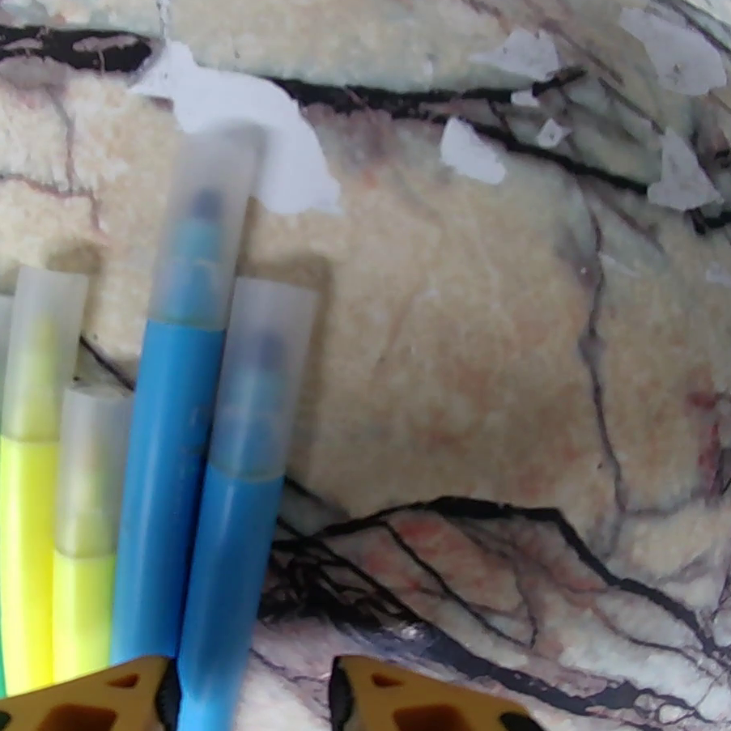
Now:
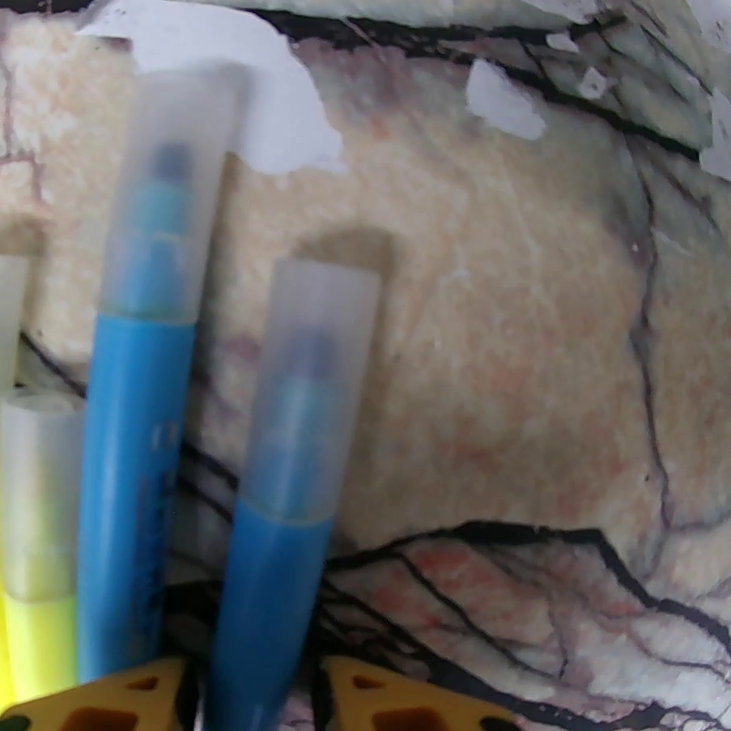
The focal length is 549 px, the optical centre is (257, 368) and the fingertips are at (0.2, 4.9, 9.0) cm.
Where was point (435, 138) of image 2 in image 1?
[413, 185]
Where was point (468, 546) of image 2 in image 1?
[442, 517]
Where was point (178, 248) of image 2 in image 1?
[213, 271]
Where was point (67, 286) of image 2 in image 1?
[119, 299]
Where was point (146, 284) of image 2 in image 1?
[188, 299]
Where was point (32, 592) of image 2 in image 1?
[80, 550]
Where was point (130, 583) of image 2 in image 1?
[164, 541]
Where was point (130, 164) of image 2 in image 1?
[174, 205]
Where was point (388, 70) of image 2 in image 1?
[378, 130]
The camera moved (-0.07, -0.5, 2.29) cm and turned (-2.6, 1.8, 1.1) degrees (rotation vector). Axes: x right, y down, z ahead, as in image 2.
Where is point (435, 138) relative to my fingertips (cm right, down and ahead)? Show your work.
Match in image 1: (413, 185)
Lens distortion: too large to triangulate
Depth by eye: about 7.5 cm
Right of the camera: about 2.8 cm
Down from the camera: about -3.6 cm
From the fingertips = (right, down, depth) - fingertips = (2.8, -3.6, 7.5) - (0.2, 4.9, 9.0) = (2.6, -8.5, -1.5) cm
Between the fingers? no
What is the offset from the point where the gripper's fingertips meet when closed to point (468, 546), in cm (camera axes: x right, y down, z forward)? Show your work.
Match in image 1: (442, 517)
Lens distortion: small
With the camera's turn undone = (442, 517) rotated by (2.6, -1.8, -1.1) degrees = (424, 486)
Parallax in y = 486 - 546 = -60 px
Pixels from centre = 486 - 368 = 118 px
Depth = (focal length * move down - pixels from centre * move ahead) / parallax = (549 * (-0.5) - 118 * 2.29) / (-60) = (-274.5 - 270.22) / (-60) = -544.72 / (-60) = 9.1 cm
Right of the camera: about 3.9 cm
Down from the camera: about 3.3 cm
From the fingertips = (right, down, depth) - fingertips = (3.9, 3.3, 9.1) - (0.2, 4.9, 9.0) = (3.7, -1.6, 0.1) cm
Between the fingers? maybe
